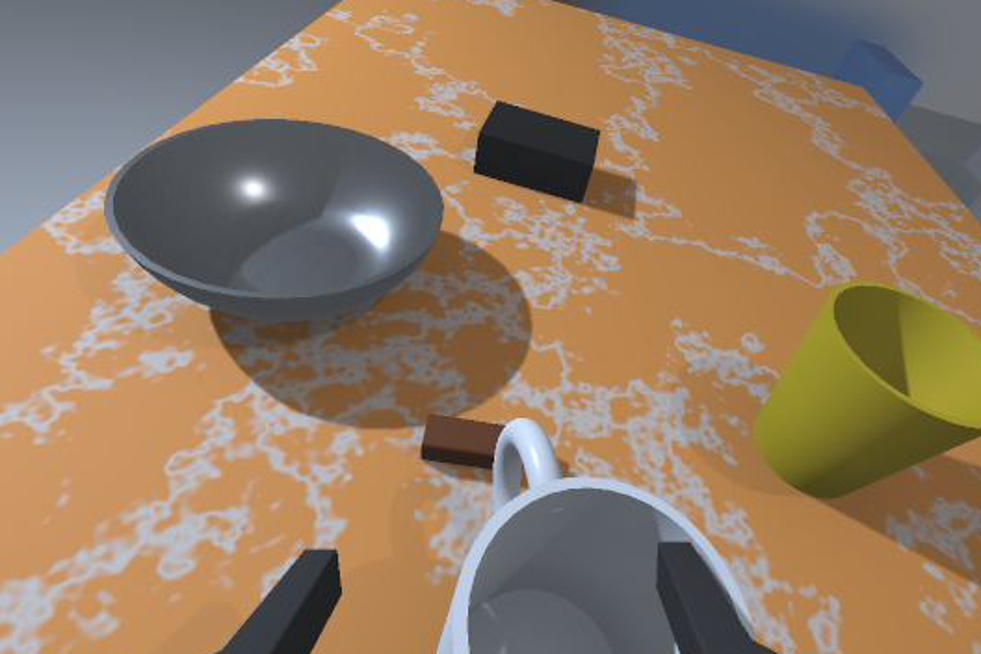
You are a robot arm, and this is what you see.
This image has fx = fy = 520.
What lateral correction lines the TCP up with the bowl located at (275,216) in inches? Answer in JSON. Use signs: + is right. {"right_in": -5.3}
Give me the range from the camera to the plug located at (459,441). Answer in inches. Answer in JSON. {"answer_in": 8.4}
Where does the cup located at (864,418) sit laterally compared with the fingertips in inches? Answer in JSON. Use signs: + is right. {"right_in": 5.3}
